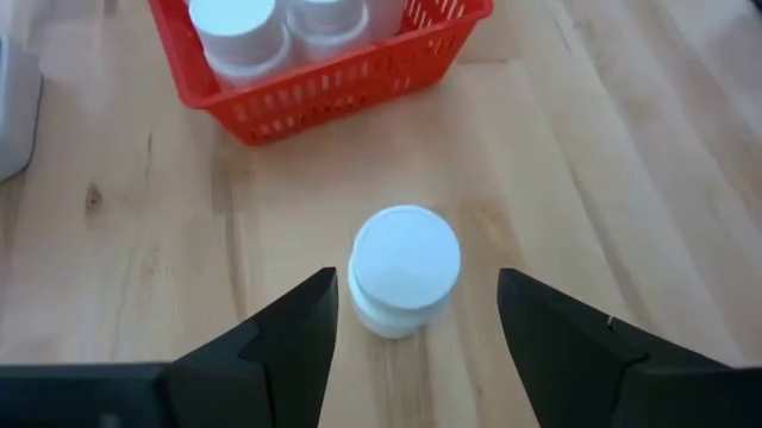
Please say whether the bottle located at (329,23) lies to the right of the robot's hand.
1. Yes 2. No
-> 2.
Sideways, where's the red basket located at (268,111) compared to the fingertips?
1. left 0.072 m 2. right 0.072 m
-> 1.
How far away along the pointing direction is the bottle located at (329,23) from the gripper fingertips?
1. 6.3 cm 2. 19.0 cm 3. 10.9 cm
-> 3.
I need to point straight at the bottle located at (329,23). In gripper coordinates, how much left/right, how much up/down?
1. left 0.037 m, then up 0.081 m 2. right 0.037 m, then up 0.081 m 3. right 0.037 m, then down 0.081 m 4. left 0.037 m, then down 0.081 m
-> 1.
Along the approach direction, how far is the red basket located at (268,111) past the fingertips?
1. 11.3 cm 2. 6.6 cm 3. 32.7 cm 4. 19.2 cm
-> 1.
